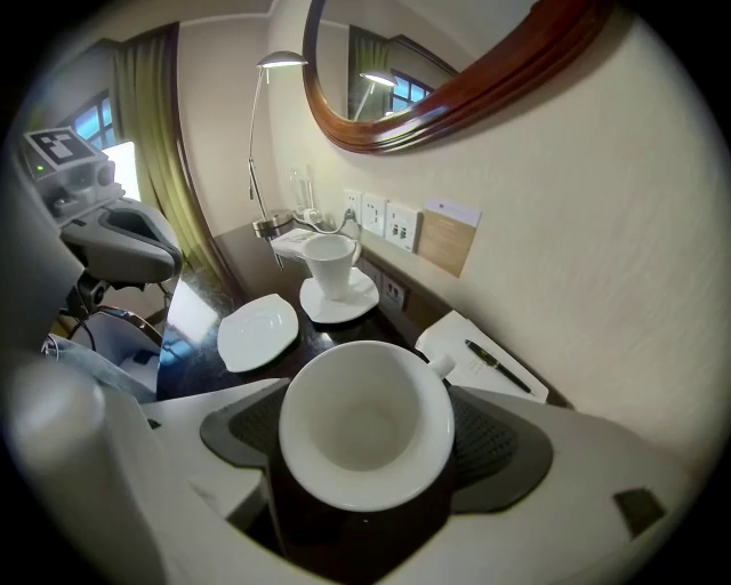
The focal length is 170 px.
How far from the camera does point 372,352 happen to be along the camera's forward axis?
92mm

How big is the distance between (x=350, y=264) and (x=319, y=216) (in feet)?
1.449

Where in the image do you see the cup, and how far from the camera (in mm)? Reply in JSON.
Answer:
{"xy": [367, 425], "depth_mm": 84}

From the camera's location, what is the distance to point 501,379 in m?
0.194

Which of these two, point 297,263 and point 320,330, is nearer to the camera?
point 320,330

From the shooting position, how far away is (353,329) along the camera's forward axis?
271 mm

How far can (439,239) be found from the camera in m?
0.288

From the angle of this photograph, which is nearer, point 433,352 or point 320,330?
point 433,352

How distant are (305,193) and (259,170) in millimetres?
724

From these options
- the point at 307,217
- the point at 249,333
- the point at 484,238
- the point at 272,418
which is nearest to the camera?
the point at 272,418

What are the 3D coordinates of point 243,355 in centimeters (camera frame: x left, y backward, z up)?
(18.8, -21.8, -9.2)

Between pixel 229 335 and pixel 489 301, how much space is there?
1.442 ft

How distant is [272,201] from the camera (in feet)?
3.689

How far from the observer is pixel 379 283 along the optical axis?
0.360m

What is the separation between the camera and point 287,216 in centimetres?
63.7

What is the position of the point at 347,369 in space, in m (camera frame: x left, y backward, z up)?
(0.012, -0.091, -0.042)

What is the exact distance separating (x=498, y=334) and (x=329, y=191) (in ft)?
2.059

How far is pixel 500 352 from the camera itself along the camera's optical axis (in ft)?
0.738
